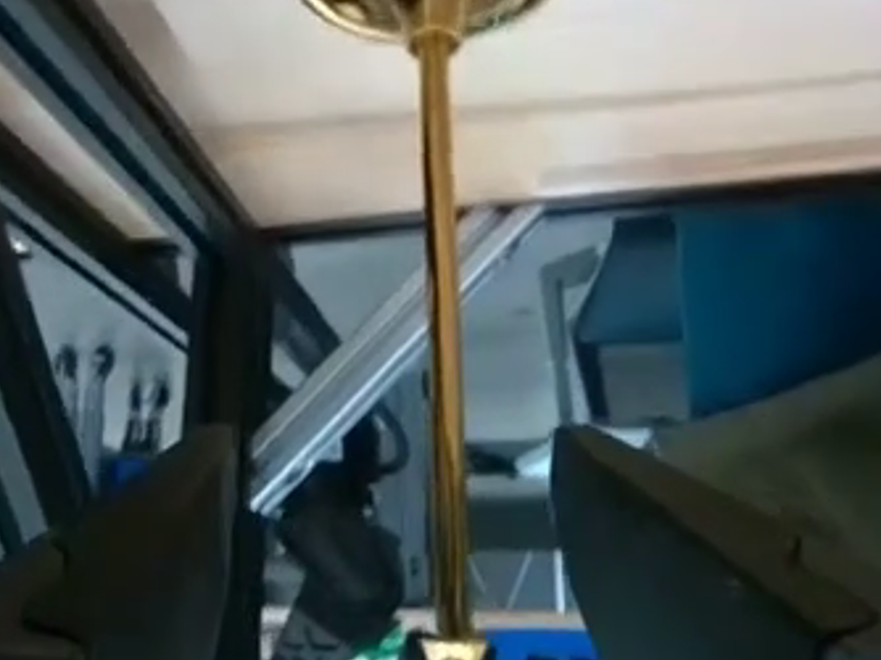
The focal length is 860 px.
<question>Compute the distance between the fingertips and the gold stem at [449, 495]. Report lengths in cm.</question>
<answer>Approx. 4 cm</answer>
